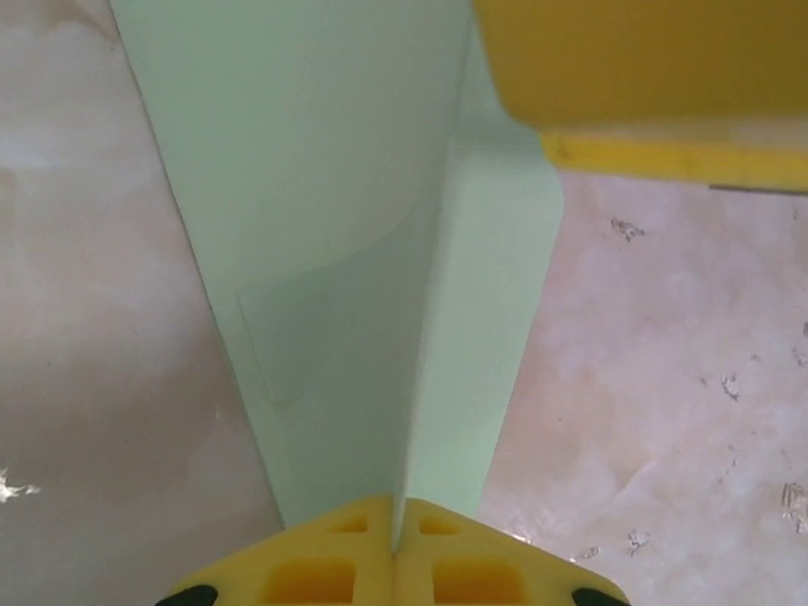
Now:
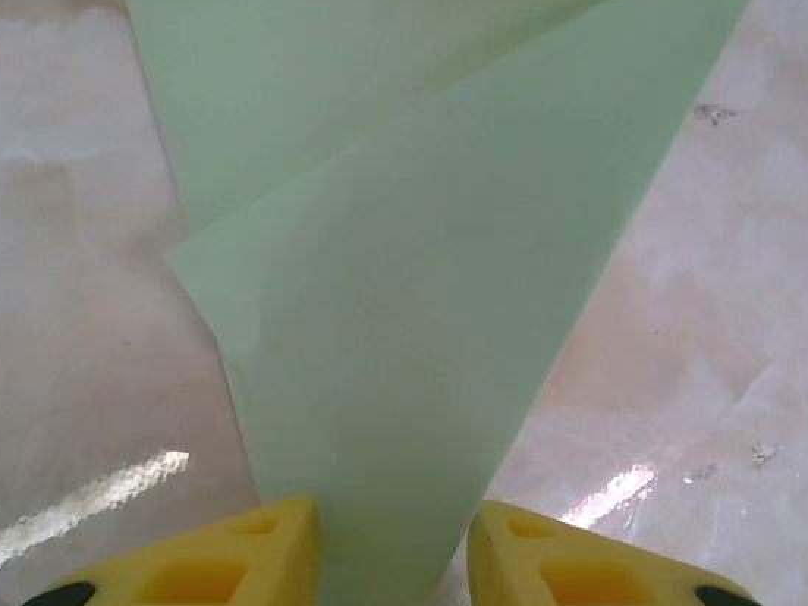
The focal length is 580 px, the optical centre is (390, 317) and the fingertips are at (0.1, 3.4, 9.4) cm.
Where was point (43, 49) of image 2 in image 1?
[11, 52]
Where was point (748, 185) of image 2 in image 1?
[648, 297]
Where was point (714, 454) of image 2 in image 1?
[597, 537]
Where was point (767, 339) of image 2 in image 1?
[650, 437]
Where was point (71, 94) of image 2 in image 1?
[34, 103]
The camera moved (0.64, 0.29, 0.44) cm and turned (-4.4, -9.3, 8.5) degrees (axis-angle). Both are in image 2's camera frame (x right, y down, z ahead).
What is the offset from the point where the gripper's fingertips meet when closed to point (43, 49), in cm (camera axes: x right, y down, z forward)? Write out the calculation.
In image 1: (11, 52)
Lens distortion: small
Without the rotation = (11, 52) rotated by (4.4, 9.3, -8.5) degrees = (89, 73)
Shift in x = 89 - 43 = 46 px
Pixels from centre = 89 - 390 = -301 px
Depth = (focal length * move right - pixels from centre * move ahead) / shift = (580 * 0.64 - (-301) * 0.44) / 46 = (371.2 - (-132.44)) / 46 = 503.64 / 46 = 10.9 cm
Right of the camera = (x - centre x) * depth / focal length = (43 - 390) * 10.9 / 580 = -6.5 cm
Down from the camera = (y - centre y) * depth / focal length = (49 - 317) * 10.9 / 580 = -5.0 cm
From the fingertips = (right, down, depth) - fingertips = (-6.5, -5.0, 10.9) - (0.1, 3.4, 9.4) = (-6.6, -8.4, 1.5) cm
Would the fingertips close on that exact spot? no
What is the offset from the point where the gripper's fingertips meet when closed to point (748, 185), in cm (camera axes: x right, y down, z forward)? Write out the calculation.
In image 1: (648, 297)
Lens distortion: small, but the shift is too small to rely on once the turn is undone
Depth ~ 14.0 cm
Right of the camera ~ 8.8 cm
Down from the camera ~ -3.2 cm
From the fingertips = (right, down, depth) - fingertips = (8.8, -3.2, 14.0) - (0.1, 3.4, 9.4) = (8.7, -6.6, 4.6) cm
Would the fingertips close on that exact spot? no
